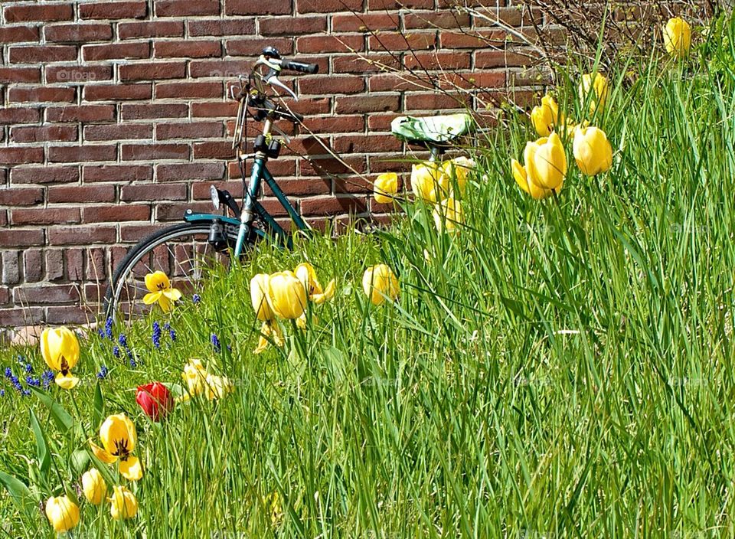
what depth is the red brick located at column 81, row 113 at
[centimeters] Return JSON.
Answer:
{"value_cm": 422.1}
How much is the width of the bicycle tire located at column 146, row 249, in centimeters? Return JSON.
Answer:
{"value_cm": 4.3}
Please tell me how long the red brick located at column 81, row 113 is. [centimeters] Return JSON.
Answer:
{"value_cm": 21.6}
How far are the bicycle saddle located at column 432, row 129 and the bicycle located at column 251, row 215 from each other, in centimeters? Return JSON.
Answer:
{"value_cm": 58.0}
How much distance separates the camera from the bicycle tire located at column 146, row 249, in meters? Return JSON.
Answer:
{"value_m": 4.014}
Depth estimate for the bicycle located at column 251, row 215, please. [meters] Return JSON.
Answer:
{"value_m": 3.863}
